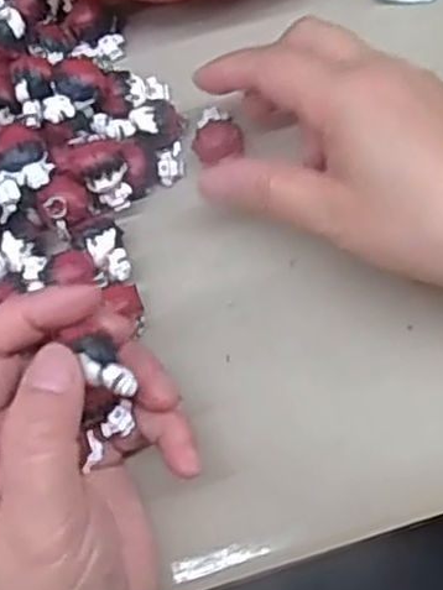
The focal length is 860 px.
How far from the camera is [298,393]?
330 mm

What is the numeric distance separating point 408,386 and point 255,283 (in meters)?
0.07

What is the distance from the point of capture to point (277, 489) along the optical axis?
0.33 m

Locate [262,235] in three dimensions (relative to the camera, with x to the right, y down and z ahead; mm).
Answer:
(17, -24, 345)

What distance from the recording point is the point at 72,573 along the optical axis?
0.26 m

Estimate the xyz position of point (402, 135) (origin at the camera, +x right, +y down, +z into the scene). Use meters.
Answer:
(0.059, -0.052, 0.273)

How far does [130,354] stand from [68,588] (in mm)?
73

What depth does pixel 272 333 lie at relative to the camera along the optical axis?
13.20 inches

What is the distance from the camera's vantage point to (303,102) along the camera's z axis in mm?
289

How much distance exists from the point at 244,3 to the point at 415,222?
15.9 centimetres

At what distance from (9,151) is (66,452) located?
131 mm

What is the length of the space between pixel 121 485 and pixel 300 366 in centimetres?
7.7

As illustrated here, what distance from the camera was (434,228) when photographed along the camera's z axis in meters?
0.28

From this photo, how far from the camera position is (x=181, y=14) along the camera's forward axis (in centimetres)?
38.0

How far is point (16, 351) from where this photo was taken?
27.3 centimetres

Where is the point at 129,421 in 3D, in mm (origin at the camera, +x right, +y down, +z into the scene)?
(-31, 42, 300)

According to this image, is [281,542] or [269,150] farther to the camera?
[269,150]

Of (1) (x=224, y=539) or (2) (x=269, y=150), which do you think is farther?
(2) (x=269, y=150)

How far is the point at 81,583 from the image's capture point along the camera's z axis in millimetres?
258
